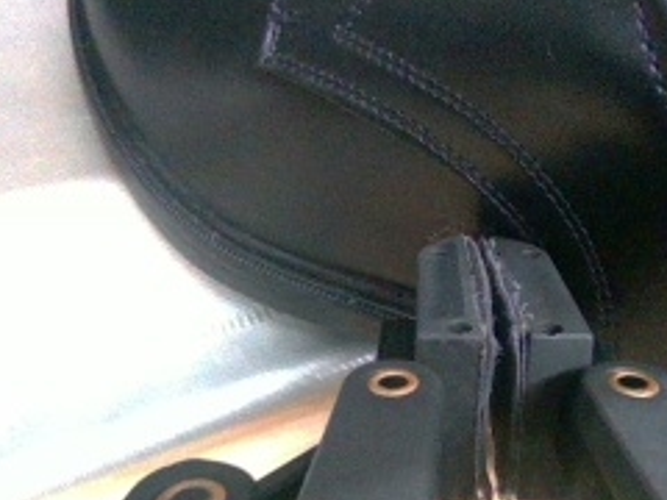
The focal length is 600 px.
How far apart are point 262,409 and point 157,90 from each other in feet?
0.255

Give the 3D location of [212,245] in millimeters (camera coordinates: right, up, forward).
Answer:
(-28, 1, 150)

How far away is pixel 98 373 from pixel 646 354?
0.120 metres

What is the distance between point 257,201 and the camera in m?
0.135

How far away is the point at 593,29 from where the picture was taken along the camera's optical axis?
3.14 inches

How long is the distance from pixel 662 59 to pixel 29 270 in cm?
15.1

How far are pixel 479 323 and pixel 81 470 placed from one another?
0.326 ft

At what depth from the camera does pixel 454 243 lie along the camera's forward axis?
102 mm

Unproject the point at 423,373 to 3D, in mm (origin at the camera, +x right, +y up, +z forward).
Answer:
(11, -15, 74)

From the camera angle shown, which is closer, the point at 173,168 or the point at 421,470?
the point at 421,470

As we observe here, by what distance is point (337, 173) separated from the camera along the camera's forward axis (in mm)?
114

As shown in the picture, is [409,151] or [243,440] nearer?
[409,151]

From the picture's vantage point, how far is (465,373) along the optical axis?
7.7 centimetres

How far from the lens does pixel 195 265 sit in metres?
0.165

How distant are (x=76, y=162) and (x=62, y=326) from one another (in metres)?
0.053

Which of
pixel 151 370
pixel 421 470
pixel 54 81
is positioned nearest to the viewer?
pixel 421 470

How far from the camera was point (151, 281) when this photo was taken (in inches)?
6.39

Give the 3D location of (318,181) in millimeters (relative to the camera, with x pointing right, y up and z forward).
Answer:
(-3, 13, 119)

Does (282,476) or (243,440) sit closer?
(282,476)

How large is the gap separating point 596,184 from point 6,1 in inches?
8.38

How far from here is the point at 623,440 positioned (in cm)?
6.0

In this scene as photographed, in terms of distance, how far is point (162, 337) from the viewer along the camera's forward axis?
0.504 ft

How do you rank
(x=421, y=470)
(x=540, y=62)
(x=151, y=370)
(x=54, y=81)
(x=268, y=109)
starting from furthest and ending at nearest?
(x=54, y=81) > (x=151, y=370) > (x=268, y=109) > (x=540, y=62) > (x=421, y=470)
